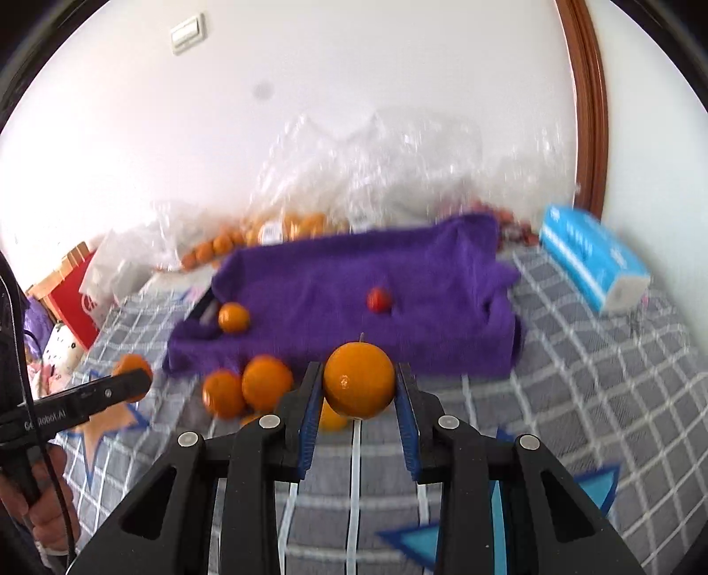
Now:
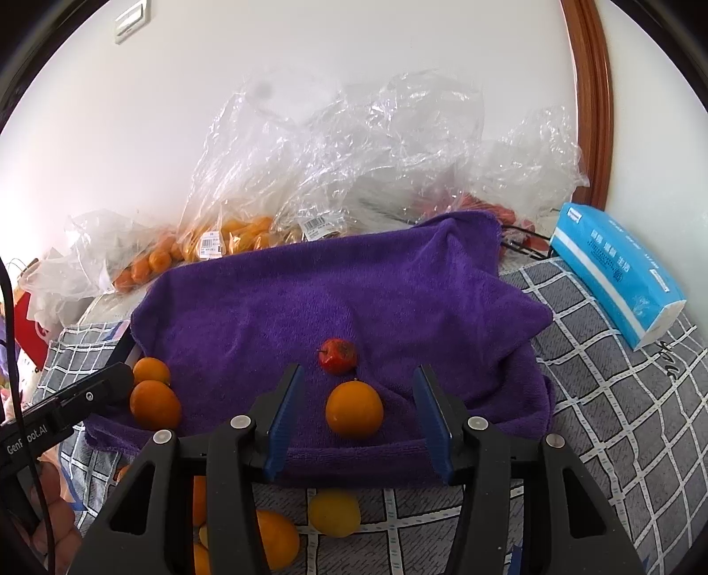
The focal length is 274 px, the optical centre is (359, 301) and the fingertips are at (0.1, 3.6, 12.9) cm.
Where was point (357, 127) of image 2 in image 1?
[393, 149]
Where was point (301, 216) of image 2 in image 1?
[350, 213]
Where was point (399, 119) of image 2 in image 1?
[422, 145]
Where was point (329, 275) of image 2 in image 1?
[371, 255]
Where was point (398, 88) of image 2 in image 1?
[421, 123]
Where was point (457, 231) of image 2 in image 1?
[464, 227]
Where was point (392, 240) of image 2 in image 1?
[417, 232]
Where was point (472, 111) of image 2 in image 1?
[475, 140]
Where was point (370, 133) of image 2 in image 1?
[402, 155]
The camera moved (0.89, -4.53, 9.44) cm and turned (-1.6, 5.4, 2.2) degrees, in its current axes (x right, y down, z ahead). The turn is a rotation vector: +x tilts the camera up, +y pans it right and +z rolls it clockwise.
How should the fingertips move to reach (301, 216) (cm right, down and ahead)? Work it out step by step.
Match in image 1: (350, 213)
Lens distortion: too large to triangulate
Depth ~ 28.6 cm
Right of the camera ~ -6.4 cm
Down from the camera ~ -9.4 cm
From the fingertips = (right, down, depth) - fingertips = (-6.4, -9.4, 28.6) - (0.1, 3.6, 12.9) = (-6.5, -13.0, 15.7) cm
Would the fingertips close on that exact spot? no
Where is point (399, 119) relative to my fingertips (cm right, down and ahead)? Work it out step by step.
Match in image 1: (422, 145)
Lens distortion: significant, but it mostly cancels in the depth
Corrected for the turn = (422, 145) rotated by (1.6, -5.4, -2.2) degrees = (390, 136)
Shift in y = 136 - 119 = 17 px
Pixels from centre = 136 - 301 = -165 px
Depth = (focal length * move down - pixels from centre * move ahead) / shift = (274 * (-4.53) - (-165) * 9.44) / 17 = (-1241.22 - (-1557.6)) / 17 = 316.38 / 17 = 18.6 cm
Right of the camera ~ 3.3 cm
Down from the camera ~ -14.9 cm
From the fingertips = (right, down, depth) - fingertips = (3.3, -14.9, 18.6) - (0.1, 3.6, 12.9) = (3.2, -18.5, 5.7) cm
Would the fingertips close on that exact spot? no
